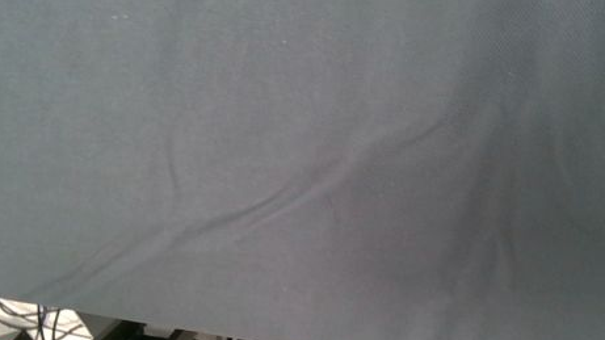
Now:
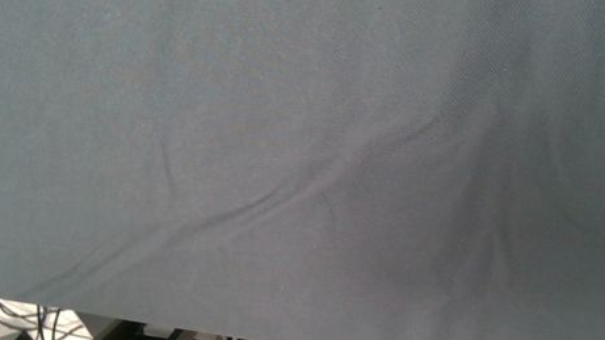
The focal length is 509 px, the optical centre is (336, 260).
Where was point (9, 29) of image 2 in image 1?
[16, 30]
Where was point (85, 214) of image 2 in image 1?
[90, 215]
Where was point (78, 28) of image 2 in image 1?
[84, 29]
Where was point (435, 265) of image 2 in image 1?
[438, 267]
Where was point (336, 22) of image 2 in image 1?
[342, 25]
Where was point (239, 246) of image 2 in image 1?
[243, 247]
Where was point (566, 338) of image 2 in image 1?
out of view
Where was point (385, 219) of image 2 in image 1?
[388, 222]
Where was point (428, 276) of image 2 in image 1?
[431, 278]
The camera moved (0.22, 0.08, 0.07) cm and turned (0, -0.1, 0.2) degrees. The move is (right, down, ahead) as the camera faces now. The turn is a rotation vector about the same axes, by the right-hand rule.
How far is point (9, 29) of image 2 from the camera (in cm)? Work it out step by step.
In image 1: (16, 30)
Lens distortion: too large to triangulate
Depth by eye ≈ 21.0 cm
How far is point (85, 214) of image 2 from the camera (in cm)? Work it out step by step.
In image 1: (90, 215)
Lens distortion: small
Without the rotation = (90, 215) rotated by (0, 0.1, -0.2) degrees = (91, 216)
Shift in x = 91 − 85 = 6 px, too small to triangulate
Depth by eye ≈ 25.1 cm
